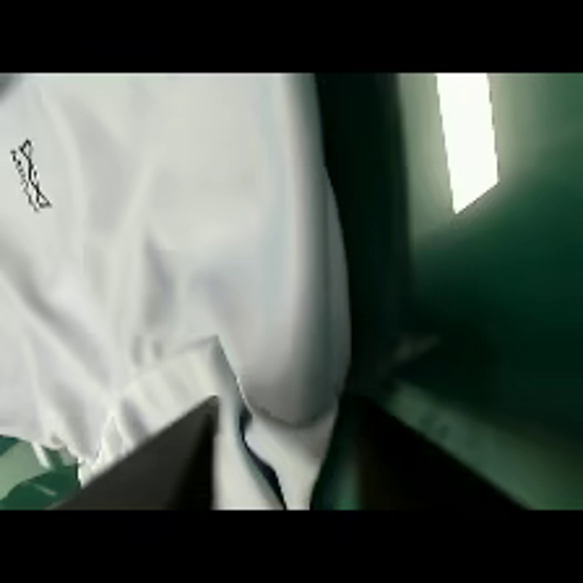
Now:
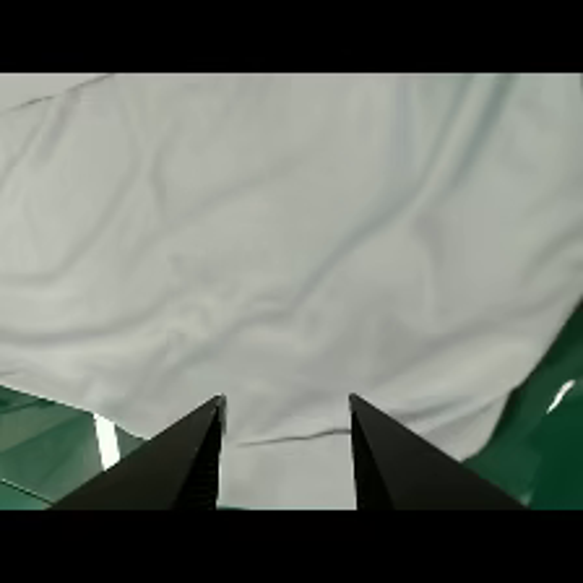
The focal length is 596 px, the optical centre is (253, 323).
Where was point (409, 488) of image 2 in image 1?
on the gripper
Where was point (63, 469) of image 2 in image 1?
out of view
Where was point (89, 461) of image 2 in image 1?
out of view
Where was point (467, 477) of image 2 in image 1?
on the gripper
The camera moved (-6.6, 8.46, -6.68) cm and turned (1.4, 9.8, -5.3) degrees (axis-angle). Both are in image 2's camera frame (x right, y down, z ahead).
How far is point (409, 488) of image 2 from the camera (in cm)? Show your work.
Same point in image 1: it moves with the camera, so can't triangulate
Depth by eye: about 12.3 cm
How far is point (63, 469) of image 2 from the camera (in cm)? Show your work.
Same point in image 1: out of view, so can't triangulate
Depth by eye: about 46.7 cm
